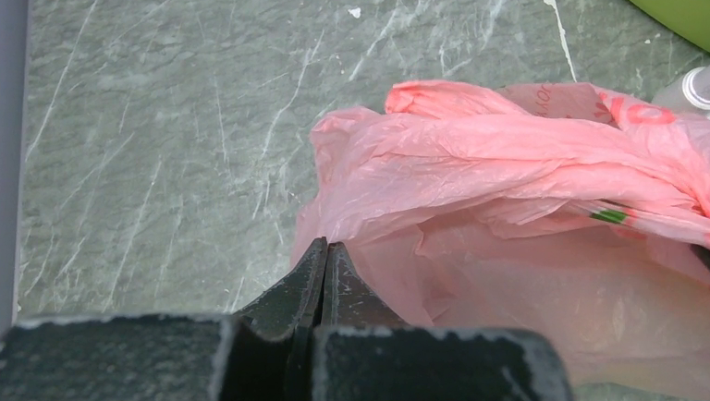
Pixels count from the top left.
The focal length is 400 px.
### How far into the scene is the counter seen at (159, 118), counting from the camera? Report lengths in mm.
362

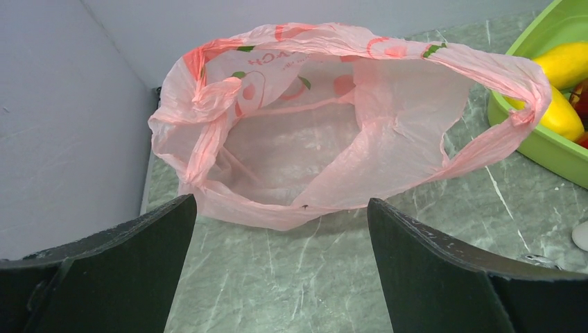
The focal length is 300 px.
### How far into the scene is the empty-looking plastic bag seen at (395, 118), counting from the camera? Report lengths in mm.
384

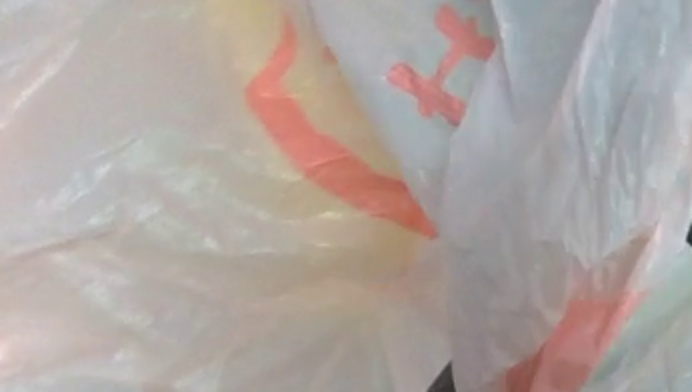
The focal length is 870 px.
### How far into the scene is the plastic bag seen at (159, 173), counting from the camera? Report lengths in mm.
225

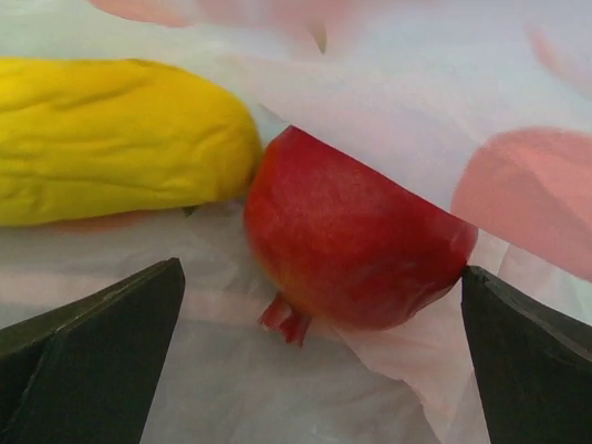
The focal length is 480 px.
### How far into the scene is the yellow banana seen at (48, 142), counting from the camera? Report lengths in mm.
139

